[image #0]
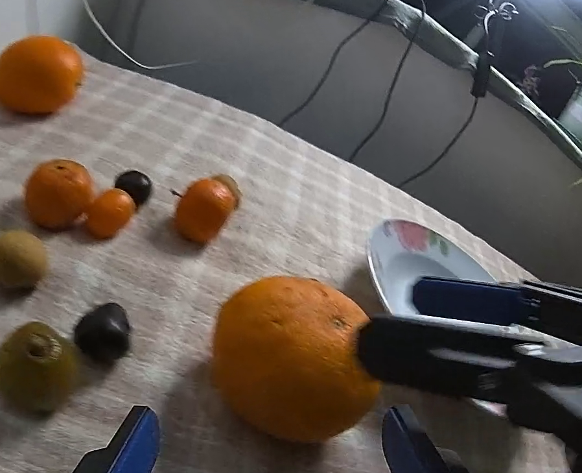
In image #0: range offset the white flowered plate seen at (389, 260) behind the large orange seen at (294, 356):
6 inches
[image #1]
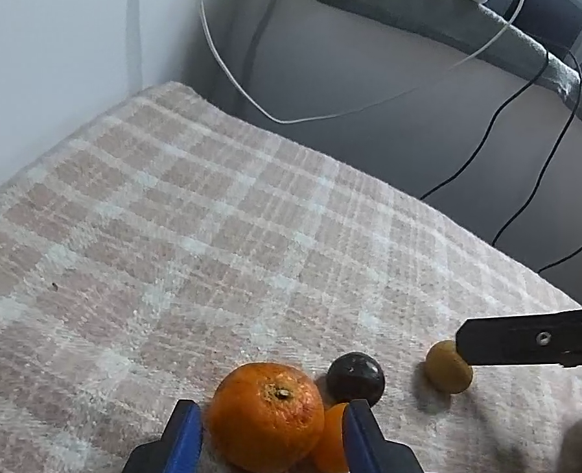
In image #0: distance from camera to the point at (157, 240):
9 inches
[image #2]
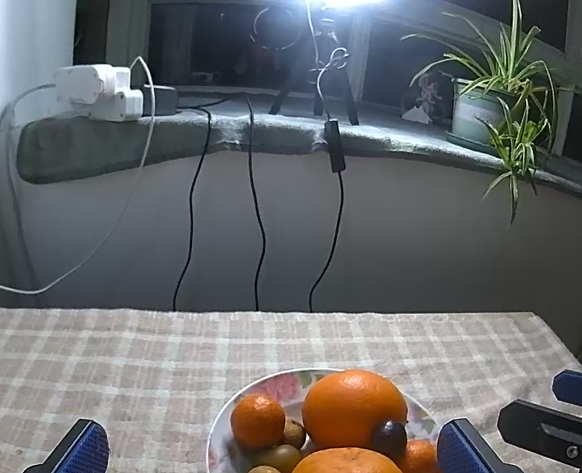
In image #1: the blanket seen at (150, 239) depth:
7 inches
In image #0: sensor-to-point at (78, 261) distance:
7 inches
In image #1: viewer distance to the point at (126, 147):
9 inches
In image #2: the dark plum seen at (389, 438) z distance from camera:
9 inches
